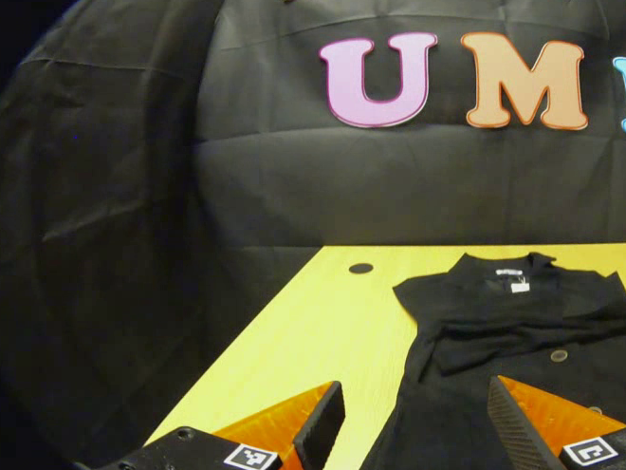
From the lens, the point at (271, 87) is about 76.2 cm away.
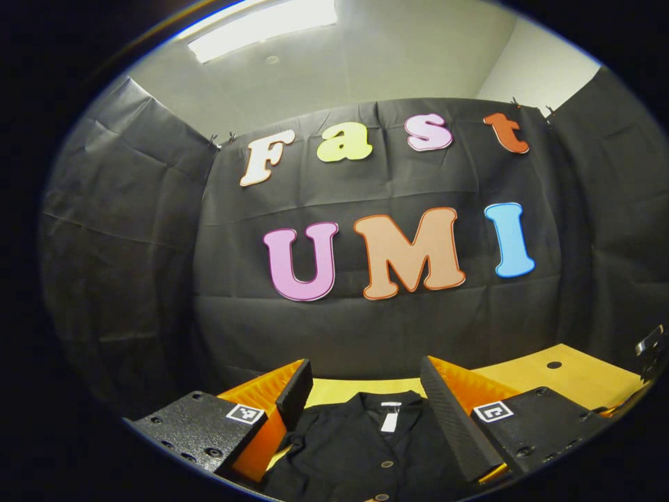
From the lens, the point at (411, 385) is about 53.6 cm away.
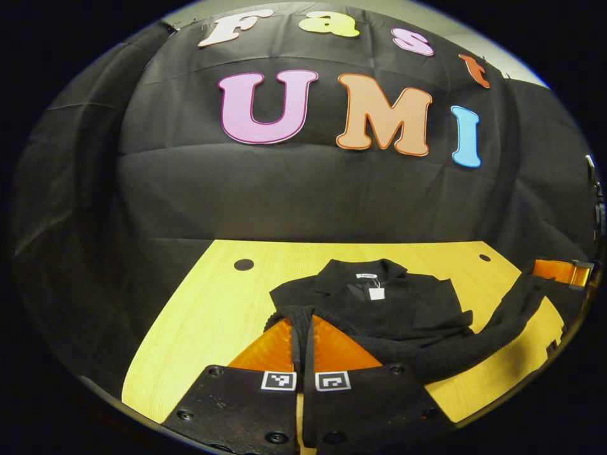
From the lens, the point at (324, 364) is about 7.6 cm away.
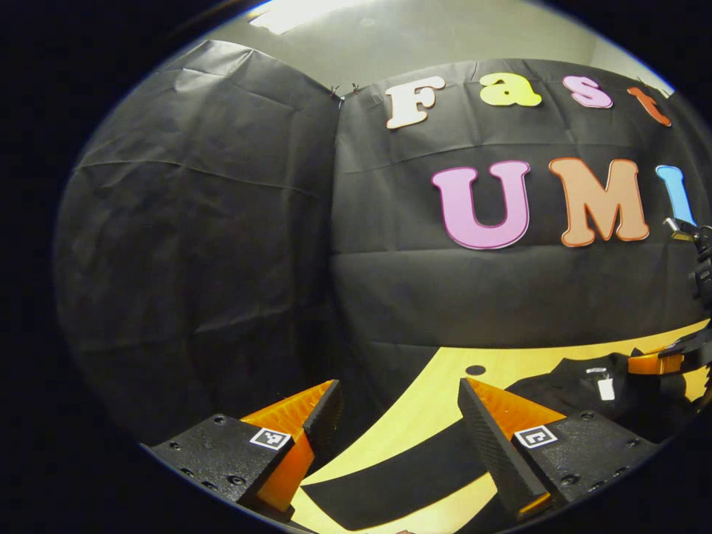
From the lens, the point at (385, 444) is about 27.9 cm away.
